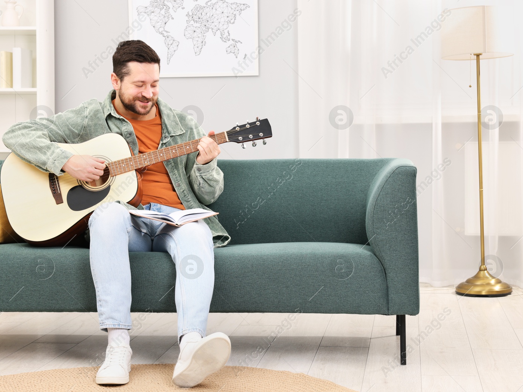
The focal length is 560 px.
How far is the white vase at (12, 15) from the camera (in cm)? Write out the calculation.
Edges: (12, 0), (12, 26)
Physical size ≈ 14.4 cm
Apparent size = 26 - 0 = 26 px
Distance from the camera = focal length * physical size / apparent size = 560 * 14.4 / 26 = 310.2 cm
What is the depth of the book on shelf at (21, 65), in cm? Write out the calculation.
Edges: (22, 48), (22, 88)
Physical size ≈ 22.3 cm
Apparent size = 88 - 48 = 40 px
Distance from the camera = focal length * physical size / apparent size = 560 * 22.3 / 40 = 312.2 cm
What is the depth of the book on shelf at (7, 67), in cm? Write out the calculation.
Edges: (6, 51), (6, 88)
Physical size ≈ 20.7 cm
Apparent size = 88 - 51 = 37 px
Distance from the camera = focal length * physical size / apparent size = 560 * 20.7 / 37 = 313.3 cm
